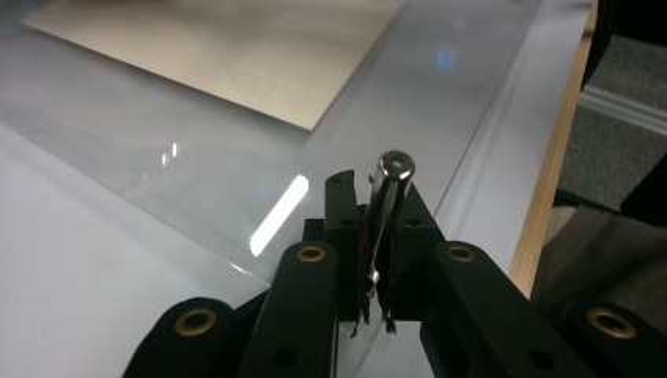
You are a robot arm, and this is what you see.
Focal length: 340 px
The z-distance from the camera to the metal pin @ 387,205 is eight centimetres.
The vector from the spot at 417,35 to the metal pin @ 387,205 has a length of sixteen centimetres.
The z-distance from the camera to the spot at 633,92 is ninety-seven centimetres.
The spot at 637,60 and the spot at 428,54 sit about one hundred twenty-seven centimetres from each other.
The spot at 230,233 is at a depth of fourteen centimetres.
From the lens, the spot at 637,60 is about one hundred five centimetres away.
